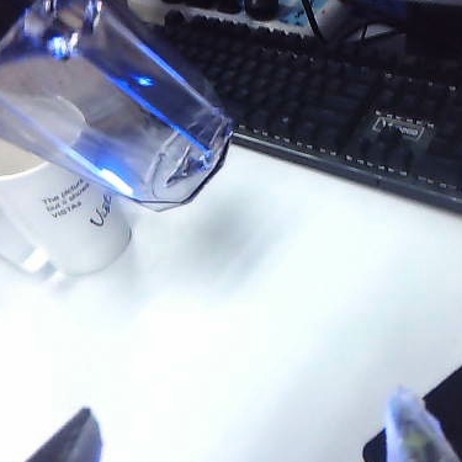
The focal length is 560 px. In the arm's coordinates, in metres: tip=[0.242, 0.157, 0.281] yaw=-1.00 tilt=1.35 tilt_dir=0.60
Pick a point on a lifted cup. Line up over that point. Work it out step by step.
Lifted cup: pixel (105, 102)
Where the gripper would land: below the picture
Offset right in the picture ≈ -0.067 m
Offset up in the picture ≈ 0.127 m
Picture right, in the arm's axes = (cos(yaw), sin(yaw)) = (cos(-1.00), sin(-1.00)) = (0.540, -0.841)
Picture up, in the arm's axes = (-sin(yaw), cos(yaw)) = (0.841, 0.540)
Move = offset right × picture right + offset up × picture up = -0.067 × (0.540, -0.841) + 0.127 × (0.841, 0.540) = (0.071, 0.125) m
Target = tip + move = (0.242, 0.157) + (0.071, 0.125) = (0.313, 0.282) m
Length of the move = √(0.071² + 0.125²) = 0.144 m
Lined up already (within 0.02 m)? 0.144 ≥ 0.02, so no
